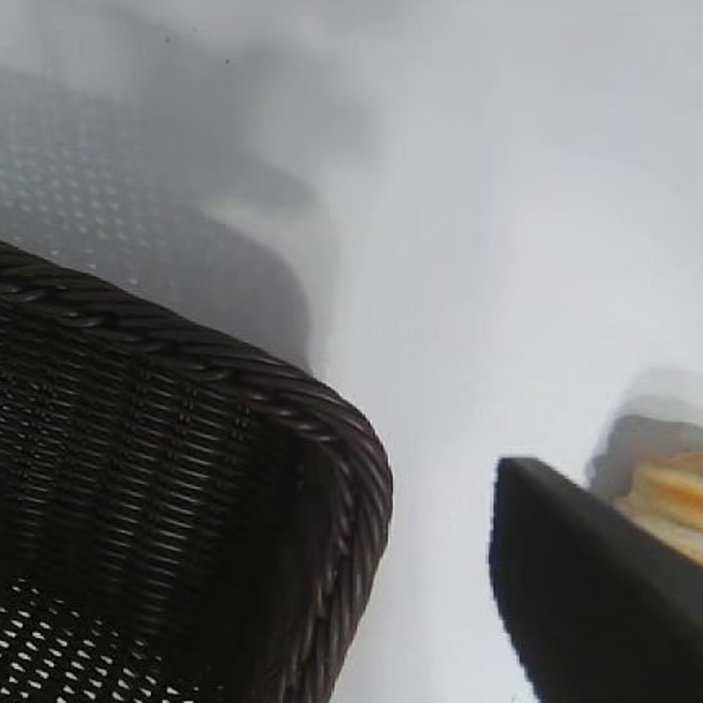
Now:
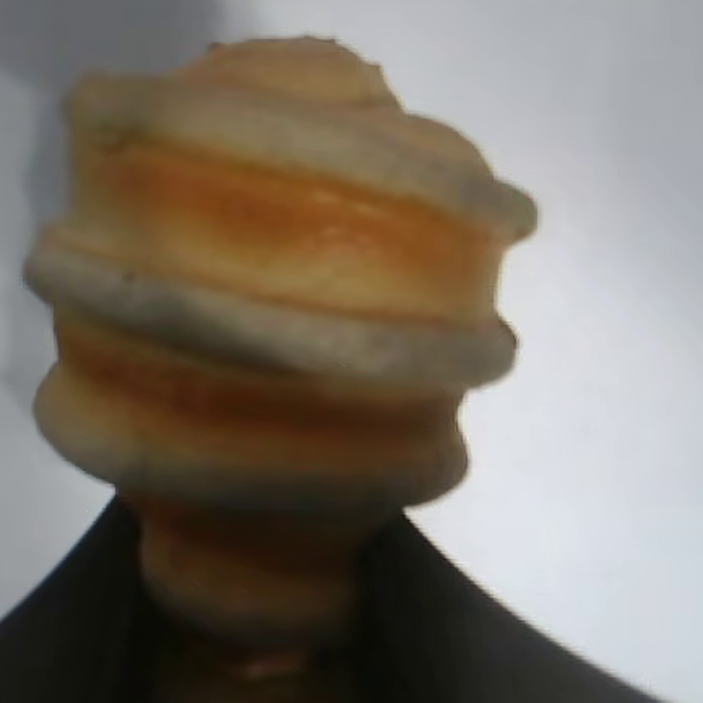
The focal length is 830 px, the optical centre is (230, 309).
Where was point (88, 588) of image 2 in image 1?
on the gripper
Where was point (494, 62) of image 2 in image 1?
out of view
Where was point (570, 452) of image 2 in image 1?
out of view
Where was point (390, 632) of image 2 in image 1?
on the gripper
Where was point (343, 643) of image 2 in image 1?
on the gripper
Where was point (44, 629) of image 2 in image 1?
on the gripper
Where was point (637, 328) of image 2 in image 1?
out of view
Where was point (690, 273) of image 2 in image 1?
out of view
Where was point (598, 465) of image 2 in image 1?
out of view
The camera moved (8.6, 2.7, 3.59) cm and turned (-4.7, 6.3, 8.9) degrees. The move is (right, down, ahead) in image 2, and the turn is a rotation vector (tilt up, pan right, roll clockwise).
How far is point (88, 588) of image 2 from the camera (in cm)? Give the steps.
Match in image 1: it moves with the camera, so can't triangulate
Estimated depth ≈ 8.4 cm
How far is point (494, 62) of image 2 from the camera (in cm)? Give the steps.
Match in image 1: out of view, so can't triangulate
Estimated depth ≈ 17.9 cm
